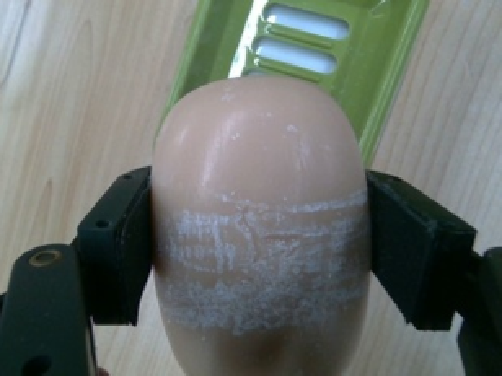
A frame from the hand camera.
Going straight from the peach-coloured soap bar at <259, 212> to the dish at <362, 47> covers 13.0 centimeters.
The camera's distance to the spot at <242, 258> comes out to 6.9 centimeters.
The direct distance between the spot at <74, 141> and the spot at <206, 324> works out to 16.3 centimeters.
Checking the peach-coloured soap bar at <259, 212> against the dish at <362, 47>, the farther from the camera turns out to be the dish.
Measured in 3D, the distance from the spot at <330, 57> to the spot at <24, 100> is 17.8 centimeters.
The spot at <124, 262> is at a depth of 6.5 centimeters.
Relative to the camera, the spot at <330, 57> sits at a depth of 16.8 centimeters.
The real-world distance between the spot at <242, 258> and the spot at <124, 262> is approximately 2.3 centimeters.
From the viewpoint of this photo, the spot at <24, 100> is 19.5 centimeters away.
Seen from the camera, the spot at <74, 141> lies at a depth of 19.2 centimeters.
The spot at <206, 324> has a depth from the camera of 7.3 centimeters.
